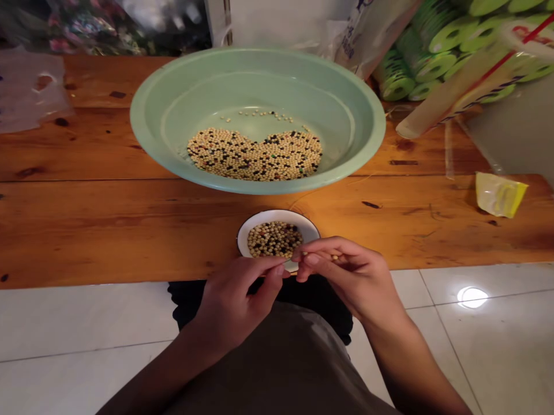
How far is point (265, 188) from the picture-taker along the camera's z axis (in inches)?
8.23

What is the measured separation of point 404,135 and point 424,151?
2.44 inches

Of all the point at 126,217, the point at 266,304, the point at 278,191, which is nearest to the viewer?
the point at 266,304

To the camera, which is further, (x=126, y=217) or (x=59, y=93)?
(x=59, y=93)

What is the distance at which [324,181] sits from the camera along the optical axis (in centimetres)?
22.2

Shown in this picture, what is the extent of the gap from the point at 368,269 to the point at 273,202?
0.605 ft

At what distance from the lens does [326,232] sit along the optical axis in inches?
12.22

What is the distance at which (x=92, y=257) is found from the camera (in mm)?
238

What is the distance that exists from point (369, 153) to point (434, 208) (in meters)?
0.22

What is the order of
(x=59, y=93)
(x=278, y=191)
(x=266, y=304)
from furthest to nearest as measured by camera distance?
(x=59, y=93), (x=278, y=191), (x=266, y=304)

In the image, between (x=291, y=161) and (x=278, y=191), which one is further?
(x=291, y=161)

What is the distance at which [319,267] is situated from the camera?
0.18 metres

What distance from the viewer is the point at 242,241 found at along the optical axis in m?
0.25

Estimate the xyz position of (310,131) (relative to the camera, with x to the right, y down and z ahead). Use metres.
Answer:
(0.064, -0.201, 0.378)

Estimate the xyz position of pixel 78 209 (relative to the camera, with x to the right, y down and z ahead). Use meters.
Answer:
(-0.324, 0.005, 0.262)

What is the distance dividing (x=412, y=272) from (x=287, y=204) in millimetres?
798

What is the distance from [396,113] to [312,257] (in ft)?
1.58

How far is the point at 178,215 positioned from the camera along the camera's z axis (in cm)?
28.6

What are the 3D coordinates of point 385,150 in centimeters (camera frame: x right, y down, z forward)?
(21.4, -15.3, 39.6)

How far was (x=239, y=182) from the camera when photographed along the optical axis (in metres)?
0.21

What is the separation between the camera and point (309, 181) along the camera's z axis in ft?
0.72

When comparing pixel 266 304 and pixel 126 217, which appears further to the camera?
pixel 126 217

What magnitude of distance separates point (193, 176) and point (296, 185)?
119mm
